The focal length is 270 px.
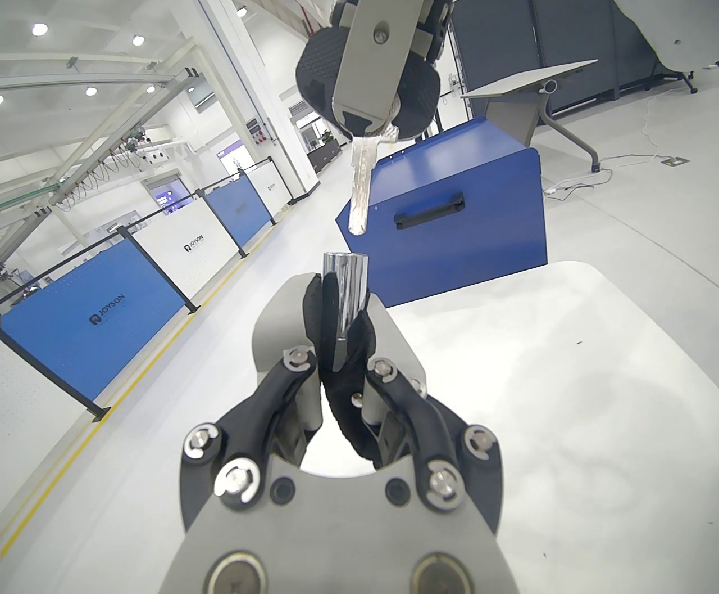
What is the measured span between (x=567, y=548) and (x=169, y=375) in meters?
2.739

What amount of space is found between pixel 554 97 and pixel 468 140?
12.286 feet

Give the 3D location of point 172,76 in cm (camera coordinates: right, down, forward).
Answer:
(-300.6, -395.3, 439.7)

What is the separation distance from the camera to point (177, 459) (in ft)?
4.788

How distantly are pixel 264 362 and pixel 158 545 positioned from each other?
1653 millimetres

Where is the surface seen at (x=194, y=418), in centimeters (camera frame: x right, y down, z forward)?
(-95.9, 74.1, 168.1)

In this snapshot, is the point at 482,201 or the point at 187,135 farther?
the point at 187,135

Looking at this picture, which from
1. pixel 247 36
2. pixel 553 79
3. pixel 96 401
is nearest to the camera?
pixel 553 79

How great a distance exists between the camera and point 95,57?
335.6cm

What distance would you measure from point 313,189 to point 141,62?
3641 mm

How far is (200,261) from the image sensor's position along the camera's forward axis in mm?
3830

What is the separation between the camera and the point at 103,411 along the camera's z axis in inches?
93.38

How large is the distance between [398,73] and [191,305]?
12.559ft

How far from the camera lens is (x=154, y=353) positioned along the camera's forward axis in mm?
2906

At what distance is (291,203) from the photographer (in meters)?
6.172

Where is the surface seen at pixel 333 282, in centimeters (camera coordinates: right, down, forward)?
(-0.5, -0.8, 11.3)

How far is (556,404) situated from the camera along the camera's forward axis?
322 millimetres

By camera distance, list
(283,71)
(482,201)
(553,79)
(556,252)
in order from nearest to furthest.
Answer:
(482,201), (556,252), (553,79), (283,71)

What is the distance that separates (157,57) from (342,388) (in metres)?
6.681

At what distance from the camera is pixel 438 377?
0.433 m

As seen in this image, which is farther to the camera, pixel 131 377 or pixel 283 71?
pixel 283 71

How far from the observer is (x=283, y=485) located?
6.2 cm

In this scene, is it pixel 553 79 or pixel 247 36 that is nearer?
pixel 553 79
